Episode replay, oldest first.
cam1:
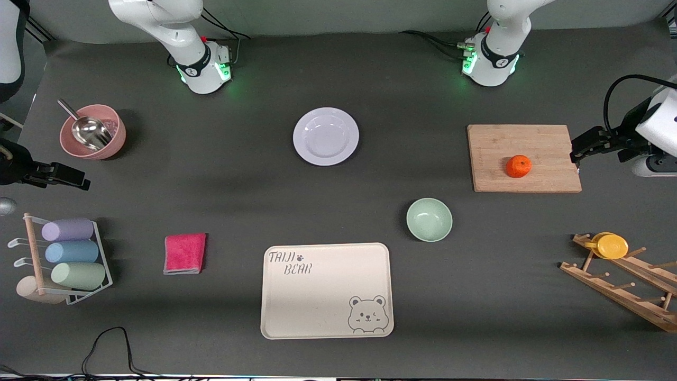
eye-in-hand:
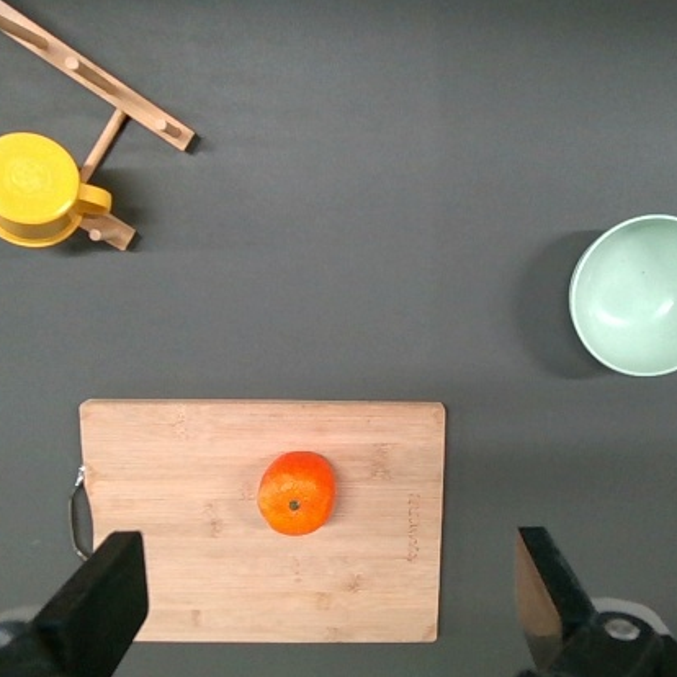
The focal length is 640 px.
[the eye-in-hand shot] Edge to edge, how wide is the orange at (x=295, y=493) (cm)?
Just about 6.7 cm.
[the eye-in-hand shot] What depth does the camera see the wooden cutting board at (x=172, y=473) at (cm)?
Depth: 58.6 cm.
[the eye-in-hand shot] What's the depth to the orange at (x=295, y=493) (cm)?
Approximately 53.0 cm.
